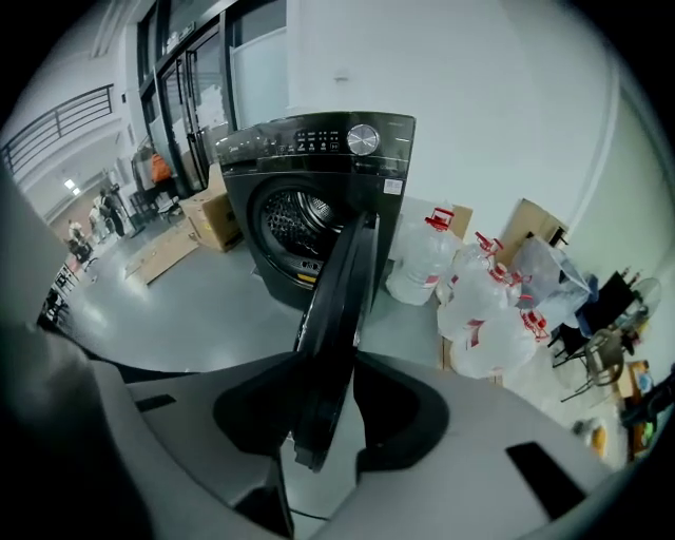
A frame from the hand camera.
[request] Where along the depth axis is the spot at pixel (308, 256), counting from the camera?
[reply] 651 millimeters
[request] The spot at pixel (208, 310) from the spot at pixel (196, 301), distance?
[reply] 159 millimeters
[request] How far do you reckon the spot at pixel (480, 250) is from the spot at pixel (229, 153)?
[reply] 1190 millimeters
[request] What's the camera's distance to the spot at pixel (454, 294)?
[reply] 720 millimeters
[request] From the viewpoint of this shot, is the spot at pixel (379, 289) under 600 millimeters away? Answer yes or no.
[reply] no
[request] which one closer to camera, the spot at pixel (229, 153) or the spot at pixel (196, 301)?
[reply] the spot at pixel (229, 153)
